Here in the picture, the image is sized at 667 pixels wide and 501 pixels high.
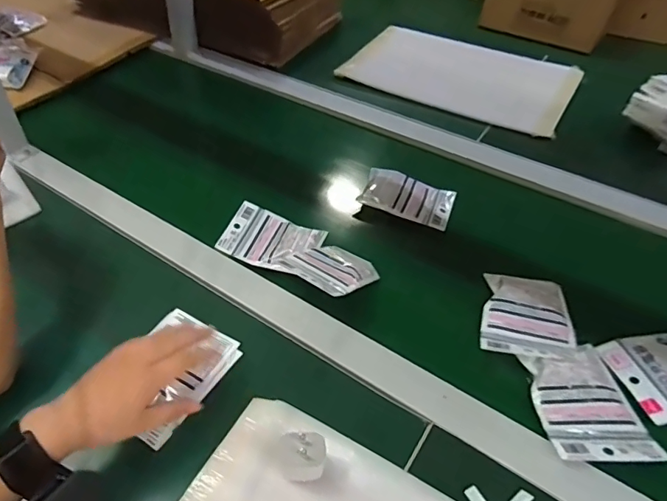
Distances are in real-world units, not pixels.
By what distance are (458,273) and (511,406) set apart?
0.18 meters

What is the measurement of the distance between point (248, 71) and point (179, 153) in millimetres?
319

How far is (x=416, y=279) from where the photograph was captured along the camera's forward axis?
0.65 meters

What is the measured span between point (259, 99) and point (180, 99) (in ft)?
0.71

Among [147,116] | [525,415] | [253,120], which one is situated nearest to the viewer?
[525,415]

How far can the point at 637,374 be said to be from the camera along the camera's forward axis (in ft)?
1.89

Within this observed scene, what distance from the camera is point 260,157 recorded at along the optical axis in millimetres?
1332

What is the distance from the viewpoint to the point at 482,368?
57.4 cm

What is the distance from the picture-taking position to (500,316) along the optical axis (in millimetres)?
602

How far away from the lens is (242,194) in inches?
53.20

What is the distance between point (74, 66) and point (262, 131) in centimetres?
51.2

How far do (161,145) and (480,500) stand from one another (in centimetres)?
103.8

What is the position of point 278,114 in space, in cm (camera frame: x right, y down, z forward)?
(-15.9, -37.6, 133.0)

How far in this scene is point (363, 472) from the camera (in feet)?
1.48

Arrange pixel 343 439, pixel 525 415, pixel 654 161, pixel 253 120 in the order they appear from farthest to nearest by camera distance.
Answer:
1. pixel 253 120
2. pixel 654 161
3. pixel 525 415
4. pixel 343 439

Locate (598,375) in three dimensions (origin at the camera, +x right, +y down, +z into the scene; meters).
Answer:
(0.274, 0.134, 0.556)

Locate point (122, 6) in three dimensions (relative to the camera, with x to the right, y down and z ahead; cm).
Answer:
(-52.0, -60.1, 112.2)

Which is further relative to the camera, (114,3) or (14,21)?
(114,3)

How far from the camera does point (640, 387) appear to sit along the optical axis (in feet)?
1.87

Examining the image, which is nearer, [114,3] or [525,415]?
[525,415]

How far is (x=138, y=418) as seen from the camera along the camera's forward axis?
0.39 m

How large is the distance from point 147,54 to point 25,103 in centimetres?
28.9

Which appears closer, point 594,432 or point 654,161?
point 594,432
